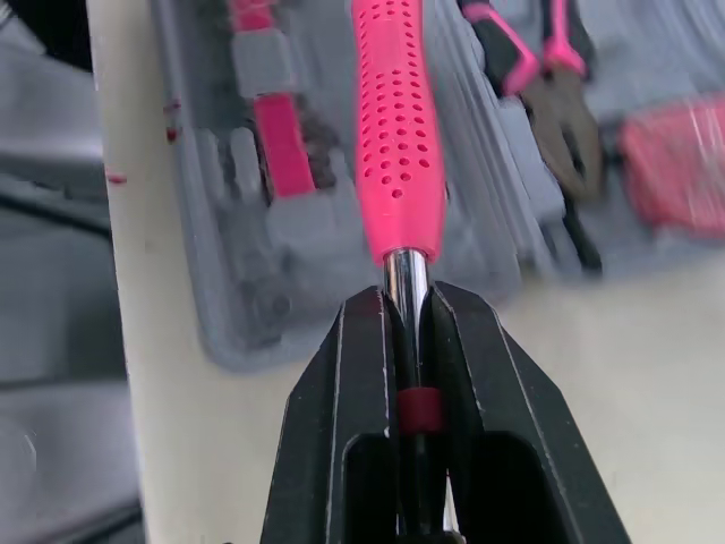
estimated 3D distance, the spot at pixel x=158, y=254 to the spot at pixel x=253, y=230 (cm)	4
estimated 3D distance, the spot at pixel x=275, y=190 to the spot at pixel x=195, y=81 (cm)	6
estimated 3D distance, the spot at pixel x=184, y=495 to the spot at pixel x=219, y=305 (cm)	7
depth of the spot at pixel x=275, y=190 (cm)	17
